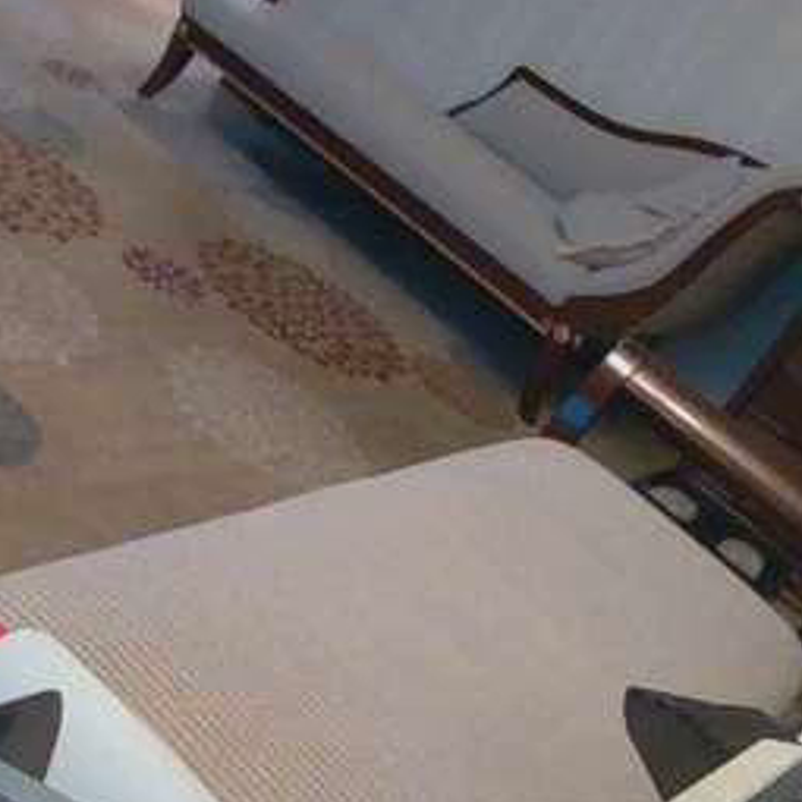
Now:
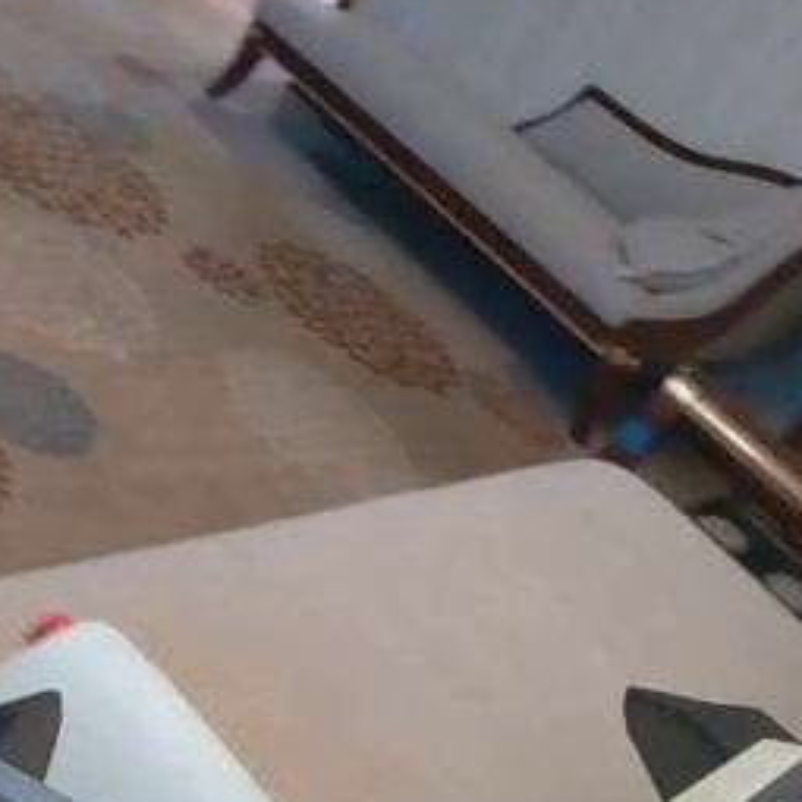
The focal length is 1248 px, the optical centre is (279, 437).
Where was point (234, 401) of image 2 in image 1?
[179, 400]
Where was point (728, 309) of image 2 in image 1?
[666, 281]
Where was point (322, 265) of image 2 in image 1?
[262, 259]
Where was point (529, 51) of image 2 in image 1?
[458, 35]
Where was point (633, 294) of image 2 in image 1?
[573, 271]
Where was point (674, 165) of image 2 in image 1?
[606, 140]
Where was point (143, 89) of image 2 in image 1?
[72, 92]
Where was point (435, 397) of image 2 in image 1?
[381, 385]
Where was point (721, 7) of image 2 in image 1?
out of view
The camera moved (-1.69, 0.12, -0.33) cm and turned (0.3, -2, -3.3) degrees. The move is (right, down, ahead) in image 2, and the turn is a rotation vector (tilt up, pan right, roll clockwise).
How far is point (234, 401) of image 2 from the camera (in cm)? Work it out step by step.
In image 1: (179, 400)
Lens distortion: small
Corrected for the turn = (179, 400) rotated by (-0.3, 2, 3.3) degrees = (225, 402)
Parallax in x = 225 - 234 = -9 px, too small to triangulate
Estimated depth ≈ 222.0 cm
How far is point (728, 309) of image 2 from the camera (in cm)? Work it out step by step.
In image 1: (666, 281)
Lens distortion: small
Corrected for the turn = (666, 281) rotated by (-0.3, 2, 3.3) degrees = (722, 310)
Parallax in x = 722 - 728 = -6 px, too small to triangulate
Estimated depth ≈ 282.6 cm
